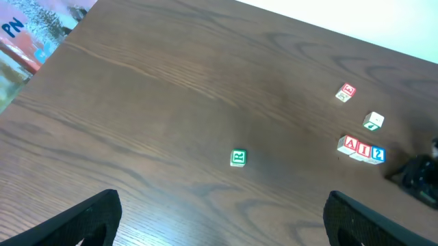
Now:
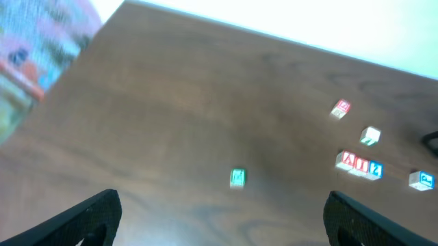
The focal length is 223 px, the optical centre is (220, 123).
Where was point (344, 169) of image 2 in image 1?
[345, 153]
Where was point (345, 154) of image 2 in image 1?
[348, 138]
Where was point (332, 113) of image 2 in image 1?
[337, 96]
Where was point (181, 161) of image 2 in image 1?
[181, 140]
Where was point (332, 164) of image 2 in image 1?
[334, 147]
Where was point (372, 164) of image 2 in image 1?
[375, 149]
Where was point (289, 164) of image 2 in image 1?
[290, 146]
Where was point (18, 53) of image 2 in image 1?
[13, 24]
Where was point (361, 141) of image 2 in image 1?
[364, 125]
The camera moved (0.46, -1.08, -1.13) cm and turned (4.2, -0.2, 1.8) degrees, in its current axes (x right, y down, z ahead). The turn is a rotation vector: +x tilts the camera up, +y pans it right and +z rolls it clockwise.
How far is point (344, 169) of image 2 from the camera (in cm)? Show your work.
In image 1: (345, 153)
Lens distortion: small
Without the rotation = (345, 153) rotated by (-4.2, 0.2, -1.8) degrees = (349, 166)
Disparity in x = 349 − 344 = 5 px, too small to triangulate
Estimated depth ≈ 51.8 cm
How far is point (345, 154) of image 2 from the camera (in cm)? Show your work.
In image 1: (348, 138)
Lens distortion: small
Without the rotation = (348, 138) rotated by (-4.2, 0.2, -1.8) degrees = (351, 150)
Disparity in x = 351 − 345 = 6 px, too small to triangulate
Estimated depth ≈ 50.4 cm
